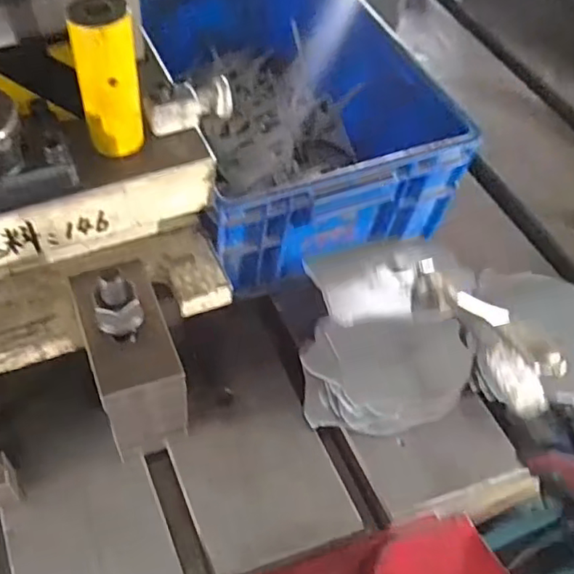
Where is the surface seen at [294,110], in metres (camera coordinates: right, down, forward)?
(-0.001, -0.252, 0.908)

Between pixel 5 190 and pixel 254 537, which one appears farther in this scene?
pixel 254 537

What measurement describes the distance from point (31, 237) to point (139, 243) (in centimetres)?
13.5

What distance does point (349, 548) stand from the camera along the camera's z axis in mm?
603

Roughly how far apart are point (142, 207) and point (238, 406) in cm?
26.2

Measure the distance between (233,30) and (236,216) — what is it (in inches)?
17.77

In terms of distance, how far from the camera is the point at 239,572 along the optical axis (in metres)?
0.556

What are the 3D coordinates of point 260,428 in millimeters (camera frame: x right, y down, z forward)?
(-34, 167, 657)

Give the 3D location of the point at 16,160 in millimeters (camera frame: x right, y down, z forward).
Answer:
(-236, -109, 478)

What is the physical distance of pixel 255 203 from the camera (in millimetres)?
643

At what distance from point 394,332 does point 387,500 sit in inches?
7.24

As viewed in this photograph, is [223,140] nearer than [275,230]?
No

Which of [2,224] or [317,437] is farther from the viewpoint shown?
[317,437]

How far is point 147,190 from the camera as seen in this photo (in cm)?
53.9

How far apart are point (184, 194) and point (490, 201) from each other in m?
0.537

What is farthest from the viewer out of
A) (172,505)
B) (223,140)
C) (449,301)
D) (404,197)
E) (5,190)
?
(223,140)

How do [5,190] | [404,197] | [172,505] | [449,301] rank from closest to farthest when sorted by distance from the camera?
[5,190], [449,301], [172,505], [404,197]

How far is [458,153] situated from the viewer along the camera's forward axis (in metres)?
0.750

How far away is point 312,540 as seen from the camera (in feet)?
1.933

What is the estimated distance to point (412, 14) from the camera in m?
1.221

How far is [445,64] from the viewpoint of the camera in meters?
1.173

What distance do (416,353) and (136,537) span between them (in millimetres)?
362

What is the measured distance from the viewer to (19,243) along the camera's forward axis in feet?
1.687
